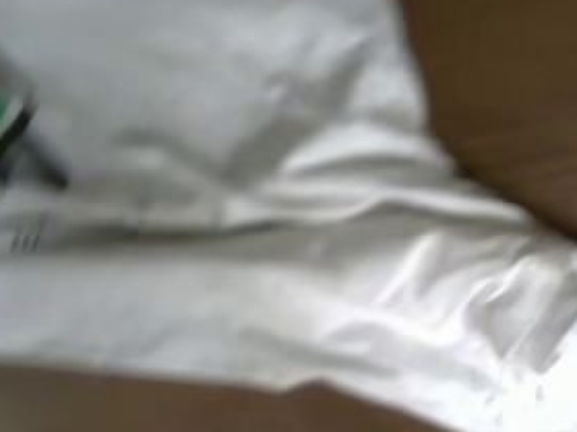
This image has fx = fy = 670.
the spot at (480,337) ↔ the spot at (89,17) distance (cm) = 25.6
the spot at (125,189) distance from lens (cm) = 37.2
true distance the spot at (125,189) to the spot at (9,193) (cm) = 6.4
the spot at (480,337) z-depth (cm) = 32.3
